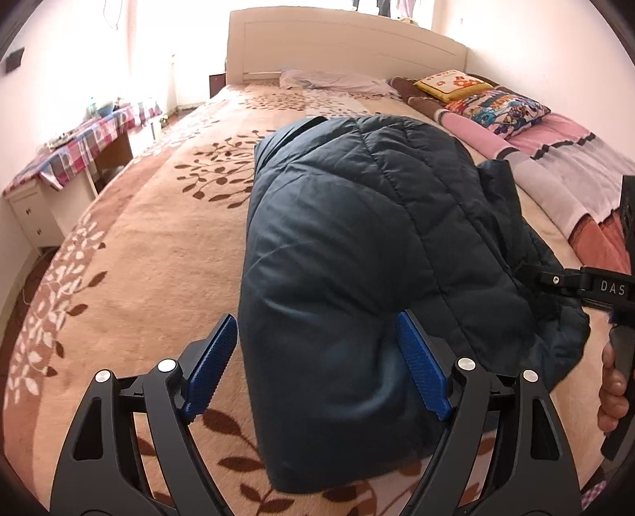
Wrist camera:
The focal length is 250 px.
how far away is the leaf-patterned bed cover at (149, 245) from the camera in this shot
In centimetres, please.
27
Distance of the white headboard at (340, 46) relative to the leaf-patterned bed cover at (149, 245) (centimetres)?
168
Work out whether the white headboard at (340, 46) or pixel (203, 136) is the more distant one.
white headboard at (340, 46)
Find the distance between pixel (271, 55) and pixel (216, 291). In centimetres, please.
167
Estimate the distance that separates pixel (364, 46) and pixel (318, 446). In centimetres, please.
187
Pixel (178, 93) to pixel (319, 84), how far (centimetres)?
260
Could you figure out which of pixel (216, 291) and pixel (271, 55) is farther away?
pixel (271, 55)
